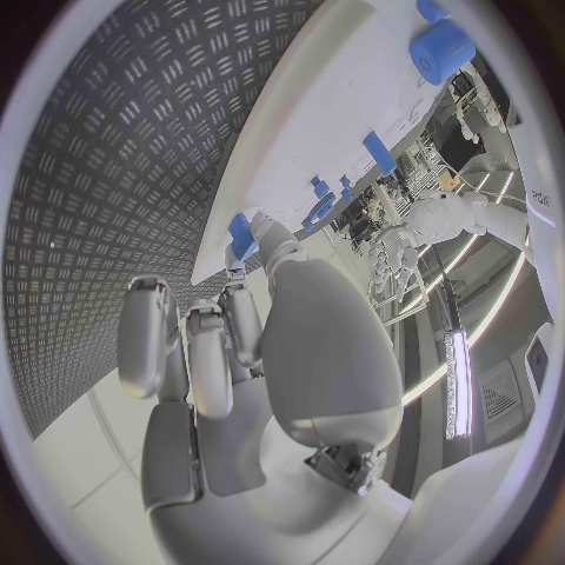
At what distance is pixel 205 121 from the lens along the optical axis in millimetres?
53

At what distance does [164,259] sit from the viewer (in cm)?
10.8

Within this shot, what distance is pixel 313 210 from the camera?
277 mm

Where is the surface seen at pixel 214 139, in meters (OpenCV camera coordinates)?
(-0.032, -0.058, 0.064)

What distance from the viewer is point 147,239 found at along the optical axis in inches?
3.15

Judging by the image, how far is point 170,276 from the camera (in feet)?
0.438

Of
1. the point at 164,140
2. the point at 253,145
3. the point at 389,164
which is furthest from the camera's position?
the point at 389,164

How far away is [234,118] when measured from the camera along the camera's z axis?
0.201ft

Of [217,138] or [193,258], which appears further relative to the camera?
[193,258]

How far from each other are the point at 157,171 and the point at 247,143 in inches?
1.85

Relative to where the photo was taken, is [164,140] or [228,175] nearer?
[164,140]

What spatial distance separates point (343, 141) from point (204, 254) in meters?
0.149

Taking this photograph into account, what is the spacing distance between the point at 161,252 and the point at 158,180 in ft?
0.181

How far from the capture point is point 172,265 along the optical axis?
0.124m

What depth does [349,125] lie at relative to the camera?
8.6 centimetres

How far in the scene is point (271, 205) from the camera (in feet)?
0.478

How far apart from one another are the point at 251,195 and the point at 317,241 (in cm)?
145.8

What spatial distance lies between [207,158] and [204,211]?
38mm

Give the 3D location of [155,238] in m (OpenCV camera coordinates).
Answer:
(-0.080, -0.024, 0.086)

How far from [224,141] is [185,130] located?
0.024 m

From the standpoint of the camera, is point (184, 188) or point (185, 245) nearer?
point (184, 188)

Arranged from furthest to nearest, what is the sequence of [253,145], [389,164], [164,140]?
1. [389,164]
2. [253,145]
3. [164,140]

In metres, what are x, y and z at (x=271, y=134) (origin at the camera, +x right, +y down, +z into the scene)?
(-0.003, -0.059, 0.066)
